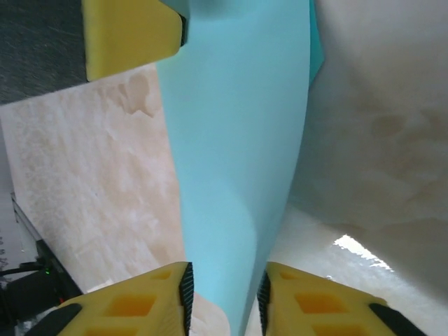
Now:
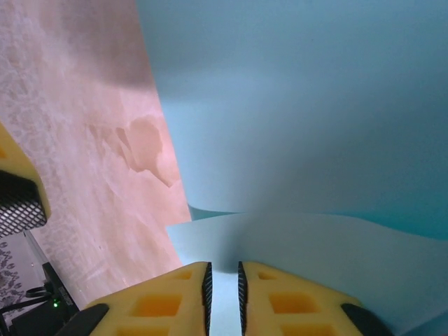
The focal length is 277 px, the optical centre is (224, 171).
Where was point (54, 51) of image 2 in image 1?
hidden
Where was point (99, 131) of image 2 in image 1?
[104, 91]
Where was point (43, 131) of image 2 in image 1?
[54, 105]
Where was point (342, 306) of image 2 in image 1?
on the gripper
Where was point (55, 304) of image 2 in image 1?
[47, 272]
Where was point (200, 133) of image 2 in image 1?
[172, 73]
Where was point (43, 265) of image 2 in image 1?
[37, 242]
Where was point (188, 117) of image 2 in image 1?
[165, 65]
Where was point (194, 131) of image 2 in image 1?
[169, 73]
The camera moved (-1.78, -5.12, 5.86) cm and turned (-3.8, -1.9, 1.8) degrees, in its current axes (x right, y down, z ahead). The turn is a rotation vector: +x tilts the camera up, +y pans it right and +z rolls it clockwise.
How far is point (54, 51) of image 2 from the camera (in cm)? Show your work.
In image 1: hidden, so can't triangulate
Depth by eye ≈ 16.9 cm
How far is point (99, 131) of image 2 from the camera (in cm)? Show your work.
In image 1: (104, 91)
Lens distortion: small
Without the rotation = (104, 91) rotated by (3.8, 1.9, -1.8) degrees = (110, 76)
Parallax in y = 76 − 131 = -55 px
Pixels from centre = 76 − 171 = -95 px
Depth = (focal length × move down − pixels from centre × move ahead) / parallax = (277 × (-5.12) − (-95) × 5.86) / (-55) = (-1418.24 − (-556.7)) / (-55) = -861.54 / (-55) = 15.7 cm
